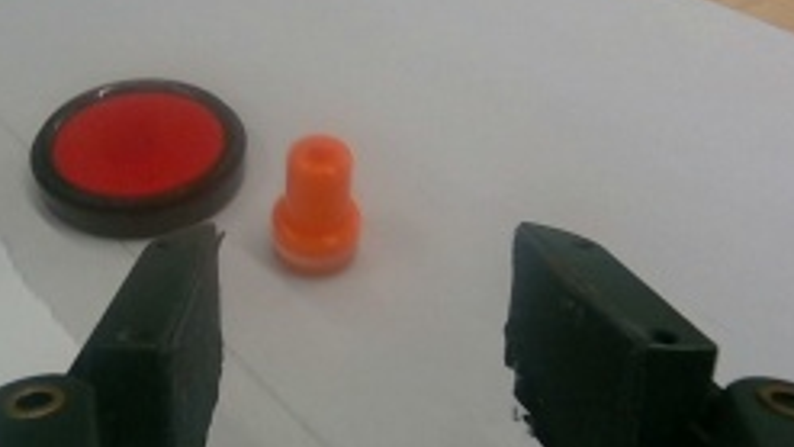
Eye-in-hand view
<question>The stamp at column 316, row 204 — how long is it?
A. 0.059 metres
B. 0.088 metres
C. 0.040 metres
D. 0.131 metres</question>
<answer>C.</answer>
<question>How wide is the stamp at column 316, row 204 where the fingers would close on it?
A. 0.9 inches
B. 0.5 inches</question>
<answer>A.</answer>
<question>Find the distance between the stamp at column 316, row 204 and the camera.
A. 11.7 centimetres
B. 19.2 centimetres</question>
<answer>B.</answer>
